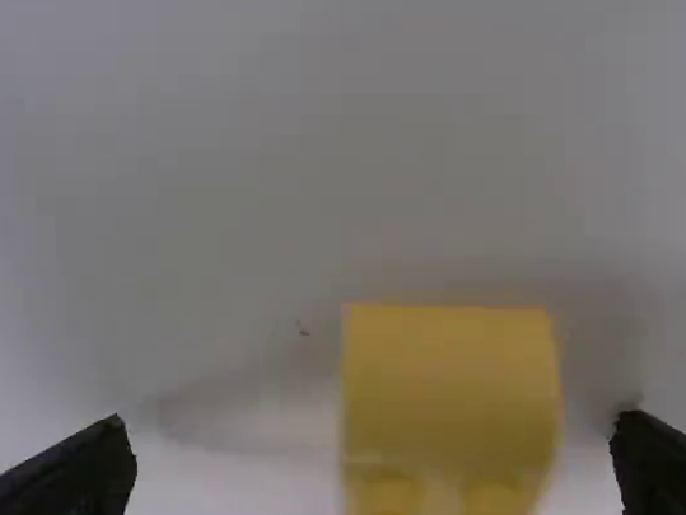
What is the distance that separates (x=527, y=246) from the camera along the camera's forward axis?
72 mm

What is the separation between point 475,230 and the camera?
0.234 ft

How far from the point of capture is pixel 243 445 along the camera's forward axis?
0.353 ft

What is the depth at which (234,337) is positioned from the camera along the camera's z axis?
0.291ft

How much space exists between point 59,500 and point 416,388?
56mm

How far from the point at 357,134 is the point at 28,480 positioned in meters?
0.066

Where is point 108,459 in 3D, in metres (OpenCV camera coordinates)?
(-0.041, 0.035, 0.089)

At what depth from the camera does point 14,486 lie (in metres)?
0.069

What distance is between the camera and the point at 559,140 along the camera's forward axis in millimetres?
62

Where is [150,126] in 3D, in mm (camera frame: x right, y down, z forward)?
(-25, -17, 67)

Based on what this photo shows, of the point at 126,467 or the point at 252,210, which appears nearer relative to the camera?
the point at 252,210

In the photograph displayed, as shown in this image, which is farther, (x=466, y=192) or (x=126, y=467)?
(x=126, y=467)

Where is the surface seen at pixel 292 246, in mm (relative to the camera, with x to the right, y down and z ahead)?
(-8, -2, 76)

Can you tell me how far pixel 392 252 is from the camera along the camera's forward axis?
2.95 inches

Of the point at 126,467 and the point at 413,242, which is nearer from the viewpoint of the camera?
the point at 413,242

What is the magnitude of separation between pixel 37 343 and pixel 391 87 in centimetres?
8.0

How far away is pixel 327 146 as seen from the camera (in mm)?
66

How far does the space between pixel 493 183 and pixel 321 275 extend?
30 millimetres

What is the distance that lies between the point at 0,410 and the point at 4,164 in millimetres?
62

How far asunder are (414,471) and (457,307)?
0.026 meters

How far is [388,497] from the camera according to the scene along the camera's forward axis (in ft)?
0.256
